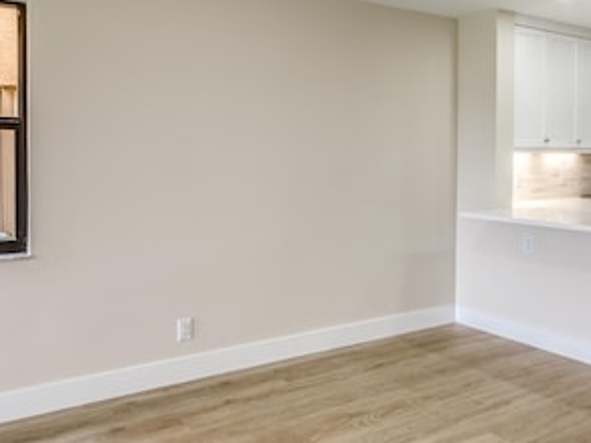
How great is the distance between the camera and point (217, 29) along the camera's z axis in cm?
379

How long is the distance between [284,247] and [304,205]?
315 millimetres

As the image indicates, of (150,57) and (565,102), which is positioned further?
(565,102)

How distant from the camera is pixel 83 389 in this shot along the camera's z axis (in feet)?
11.8

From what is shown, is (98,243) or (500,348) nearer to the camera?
(98,243)

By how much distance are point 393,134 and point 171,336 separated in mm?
2081

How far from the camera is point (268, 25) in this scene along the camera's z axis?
3.96m

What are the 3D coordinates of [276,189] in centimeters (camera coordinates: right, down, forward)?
(-11, -22, 411)

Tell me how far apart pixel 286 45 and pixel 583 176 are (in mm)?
3229

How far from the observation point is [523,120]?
462 centimetres

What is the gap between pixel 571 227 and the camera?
11.8 ft

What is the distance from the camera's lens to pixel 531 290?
442cm

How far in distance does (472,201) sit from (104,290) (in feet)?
8.92

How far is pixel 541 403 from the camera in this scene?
3427 millimetres

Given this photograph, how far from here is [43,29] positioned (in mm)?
3299

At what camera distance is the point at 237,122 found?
391 cm

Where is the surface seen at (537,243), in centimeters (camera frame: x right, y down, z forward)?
(172, 15, 434)

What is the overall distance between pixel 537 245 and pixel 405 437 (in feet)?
6.34

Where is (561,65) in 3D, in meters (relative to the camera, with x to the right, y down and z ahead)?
(2.16, -1.26, 4.81)

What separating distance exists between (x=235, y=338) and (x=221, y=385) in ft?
1.06

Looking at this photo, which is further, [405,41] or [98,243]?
[405,41]
